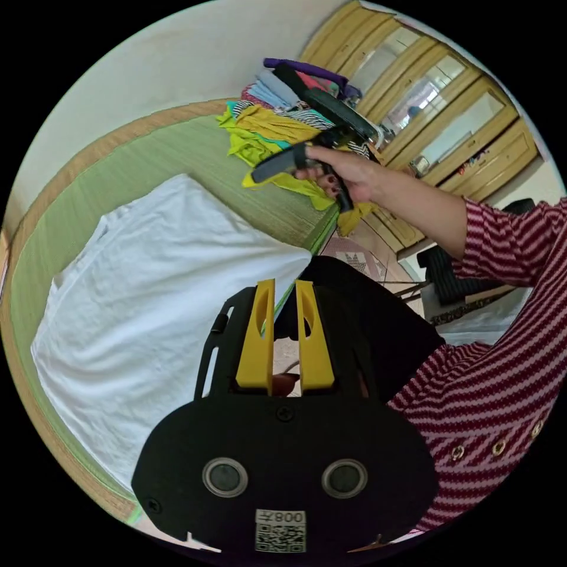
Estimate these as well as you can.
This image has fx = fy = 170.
(1) what depth is the point at (257, 146) at
I need it in centimetres.
Solution: 44.4 cm
(2) closer one? the point at (229, 427) / the point at (149, 319)
Solution: The point at (229, 427)
(3) Is the point at (162, 309) nearer the camera than the point at (314, 342), or is it the reverse?
Solution: The point at (314, 342)
